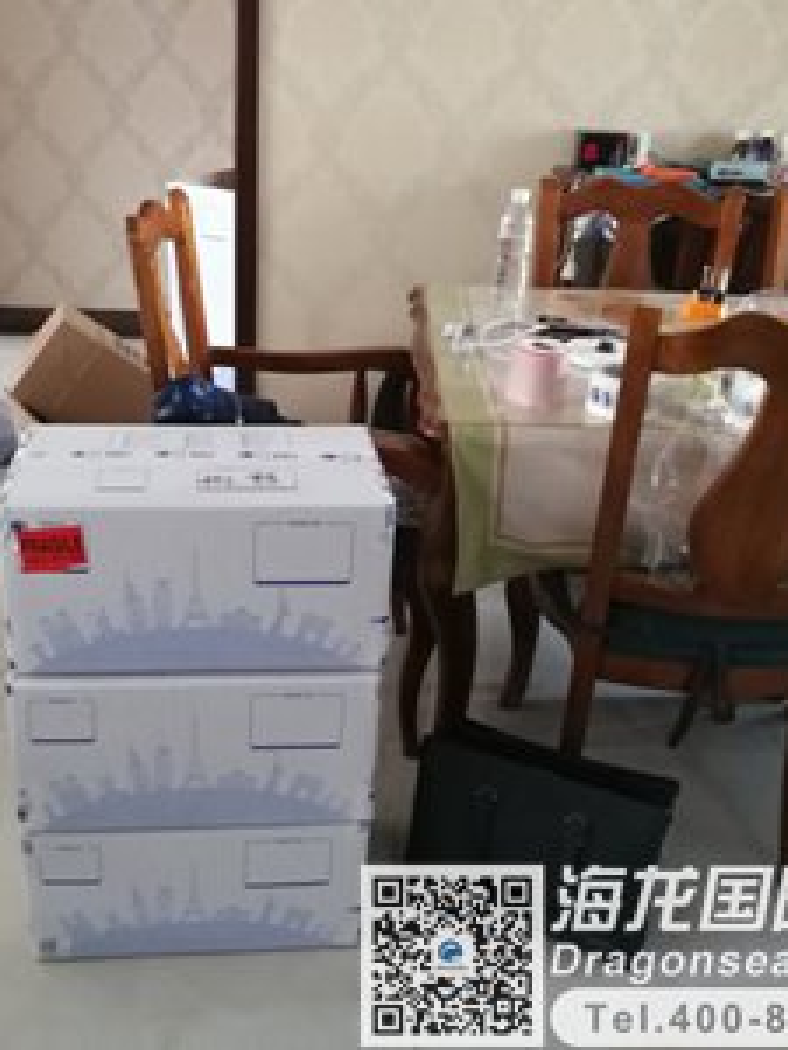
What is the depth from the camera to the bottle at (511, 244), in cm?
216.5
